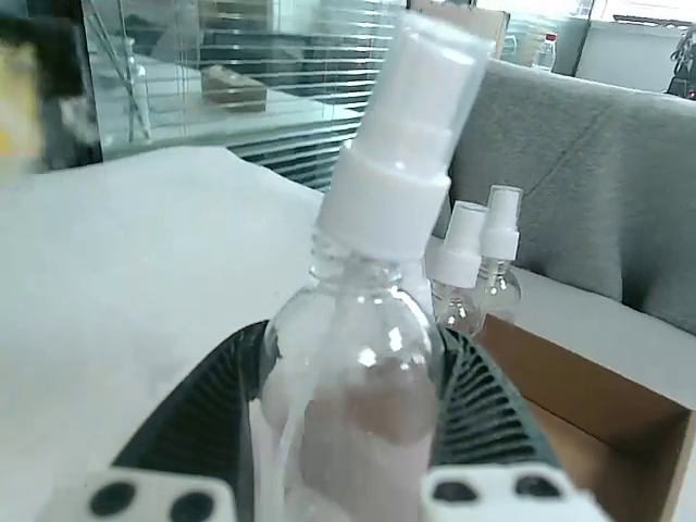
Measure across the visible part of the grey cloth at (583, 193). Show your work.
True size ≈ 19.8 cm
Opposite edges: (566, 282), (605, 86)
Apparent size = √((605 - 566)² + (282 - 86)²) = 200 px
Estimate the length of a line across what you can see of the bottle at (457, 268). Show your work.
True size ≈ 2.7 cm
Opposite edges: (431, 268), (479, 269)
Apparent size = √((479 - 431)² + (269 - 268)²) = 48 px
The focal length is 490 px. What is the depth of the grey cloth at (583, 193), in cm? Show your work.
Distance = focal length · true size / apparent size = 490 · 19.8 / 200 = 48.5 cm
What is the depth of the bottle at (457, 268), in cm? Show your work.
Distance = focal length · true size / apparent size = 490 · 2.7 / 48 = 27.6 cm
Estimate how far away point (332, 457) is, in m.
0.112
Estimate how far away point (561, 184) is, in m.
0.480
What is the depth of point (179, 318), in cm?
39.6
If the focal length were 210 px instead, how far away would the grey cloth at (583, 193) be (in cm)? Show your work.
Distance = focal length · true size / apparent size = 210 · 19.8 / 200 = 20.8 cm
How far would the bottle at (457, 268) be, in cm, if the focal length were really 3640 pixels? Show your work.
Distance = focal length · true size / apparent size = 3640 · 2.7 / 48 = 204.8 cm
